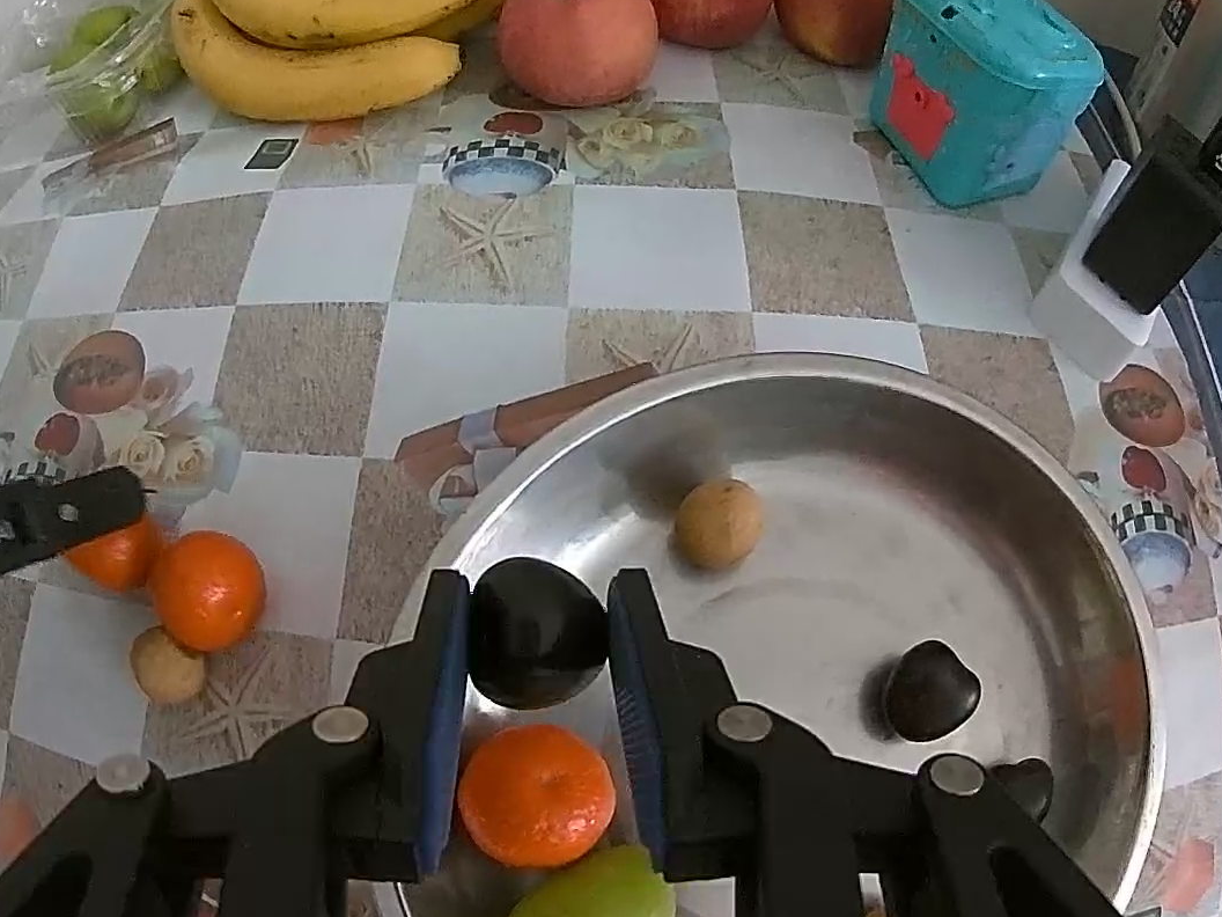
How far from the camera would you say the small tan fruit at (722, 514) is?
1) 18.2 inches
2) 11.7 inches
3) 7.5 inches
3
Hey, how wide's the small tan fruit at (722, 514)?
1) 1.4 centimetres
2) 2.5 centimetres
2
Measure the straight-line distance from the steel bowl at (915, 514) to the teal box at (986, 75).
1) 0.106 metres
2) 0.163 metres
2
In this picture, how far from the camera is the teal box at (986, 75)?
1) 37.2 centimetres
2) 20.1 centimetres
2
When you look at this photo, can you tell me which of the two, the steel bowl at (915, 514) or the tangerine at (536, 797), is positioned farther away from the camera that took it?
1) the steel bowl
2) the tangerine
1
